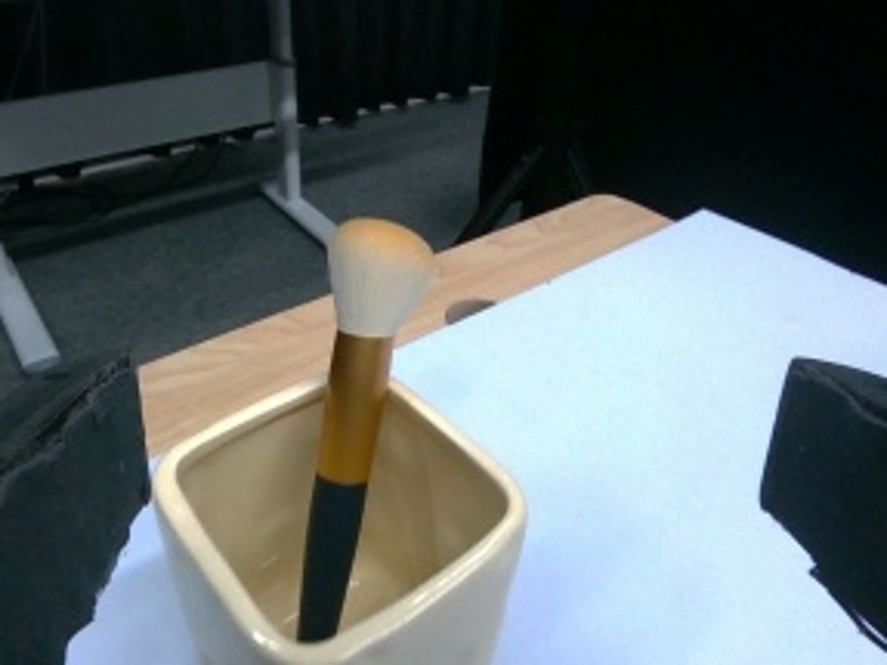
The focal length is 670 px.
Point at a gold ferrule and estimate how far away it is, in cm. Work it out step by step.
Pixel: (363, 354)
Opposite edges: (340, 483), (366, 337)
Apparent span = sqrt((366 - 340)**2 + (483 - 337)**2) = 148 px
True span ~ 4.7 cm
Depth = focal length * true span / apparent span = 670 * 4.7 / 148 = 21.3 cm
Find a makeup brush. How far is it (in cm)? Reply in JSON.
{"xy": [381, 258], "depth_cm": 19.2}
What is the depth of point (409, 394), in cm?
21.1
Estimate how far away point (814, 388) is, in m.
0.083
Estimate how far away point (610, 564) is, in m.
0.296
